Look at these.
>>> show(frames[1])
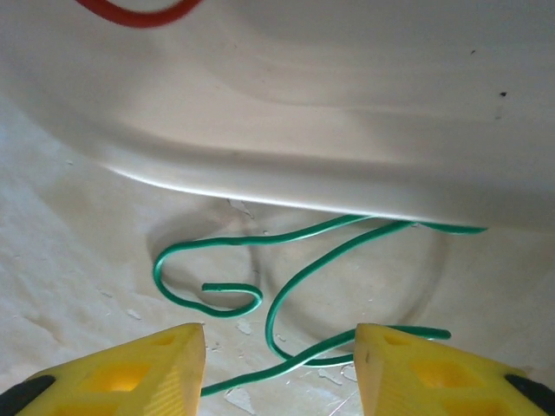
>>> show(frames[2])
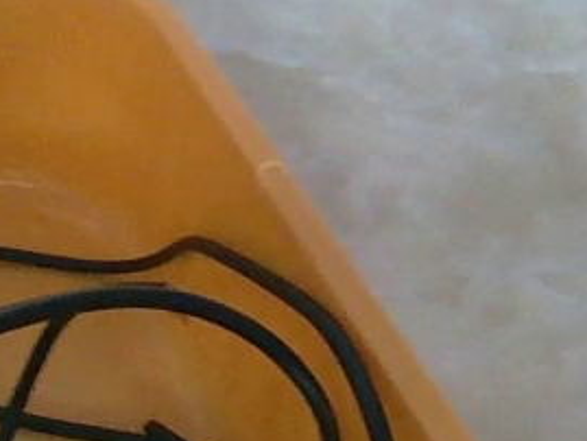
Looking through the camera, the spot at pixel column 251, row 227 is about 151 millimetres away.
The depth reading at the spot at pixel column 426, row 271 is 223 millimetres.
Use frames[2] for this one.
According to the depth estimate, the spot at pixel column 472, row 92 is 276 millimetres from the camera.
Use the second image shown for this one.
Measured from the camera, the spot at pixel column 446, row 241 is 231 millimetres away.
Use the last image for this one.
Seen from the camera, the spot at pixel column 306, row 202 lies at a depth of 144 millimetres.
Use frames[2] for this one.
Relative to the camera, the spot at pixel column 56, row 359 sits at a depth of 189 millimetres.
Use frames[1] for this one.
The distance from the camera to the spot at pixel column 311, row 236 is 119 millimetres.
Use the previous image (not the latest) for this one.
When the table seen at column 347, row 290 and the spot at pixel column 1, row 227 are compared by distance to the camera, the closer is the table seen at column 347, row 290.
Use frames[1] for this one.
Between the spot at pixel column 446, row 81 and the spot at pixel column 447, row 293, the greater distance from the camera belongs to the spot at pixel column 447, row 293.
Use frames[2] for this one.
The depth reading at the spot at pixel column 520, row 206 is 242 millimetres.
